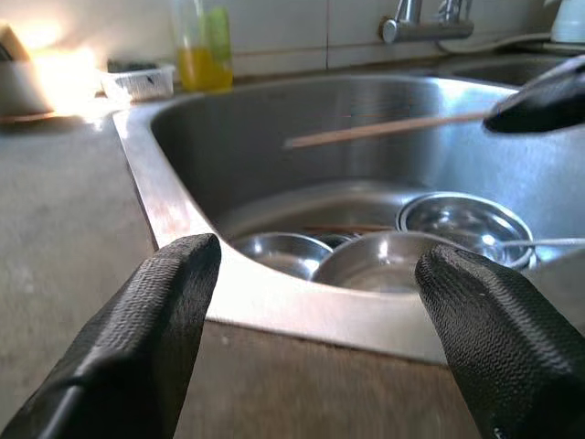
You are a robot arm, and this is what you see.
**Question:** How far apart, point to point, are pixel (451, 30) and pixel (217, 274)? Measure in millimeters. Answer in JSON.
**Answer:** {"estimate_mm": 628}

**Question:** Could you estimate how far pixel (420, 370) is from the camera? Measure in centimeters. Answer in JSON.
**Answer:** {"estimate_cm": 10.6}

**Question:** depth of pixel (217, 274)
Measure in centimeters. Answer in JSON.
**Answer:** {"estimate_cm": 10.3}

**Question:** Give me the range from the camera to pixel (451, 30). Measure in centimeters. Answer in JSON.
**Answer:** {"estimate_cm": 57.8}

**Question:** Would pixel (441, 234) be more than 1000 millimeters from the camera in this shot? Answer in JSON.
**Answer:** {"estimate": false}

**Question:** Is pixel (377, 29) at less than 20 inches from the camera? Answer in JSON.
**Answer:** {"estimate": false}

